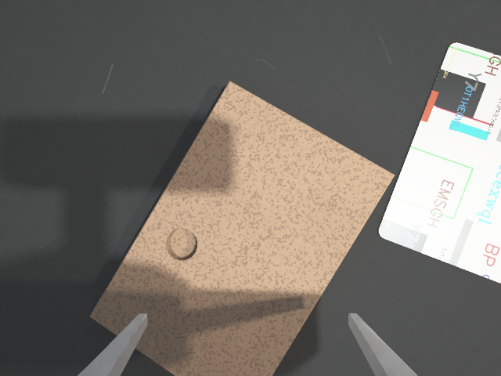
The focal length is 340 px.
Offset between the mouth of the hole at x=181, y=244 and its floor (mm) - 6 mm
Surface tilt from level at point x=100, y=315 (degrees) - 0 deg
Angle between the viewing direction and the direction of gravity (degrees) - 6 deg
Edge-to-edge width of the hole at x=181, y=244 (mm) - 13 mm
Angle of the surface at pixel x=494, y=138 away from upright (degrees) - 90 deg
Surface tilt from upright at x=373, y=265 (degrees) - 90 deg
